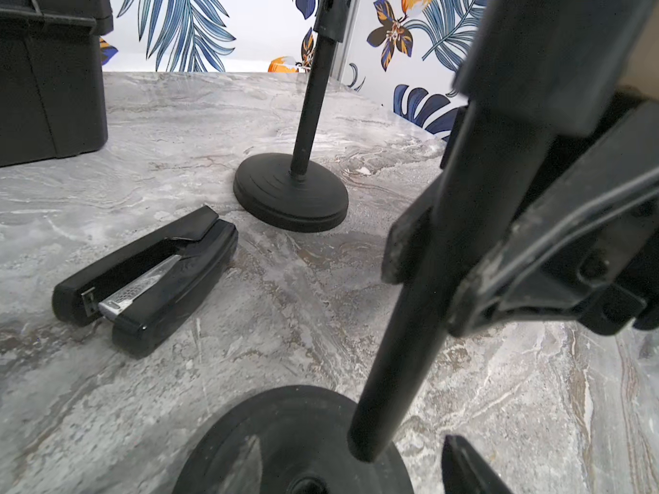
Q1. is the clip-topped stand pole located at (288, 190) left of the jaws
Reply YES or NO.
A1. YES

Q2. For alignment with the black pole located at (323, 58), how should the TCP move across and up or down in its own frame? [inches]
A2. left by 1.0 in and up by 4.5 in

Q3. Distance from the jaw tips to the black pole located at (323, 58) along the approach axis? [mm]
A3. 246 mm

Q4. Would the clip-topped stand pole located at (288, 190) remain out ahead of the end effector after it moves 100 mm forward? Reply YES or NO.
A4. YES

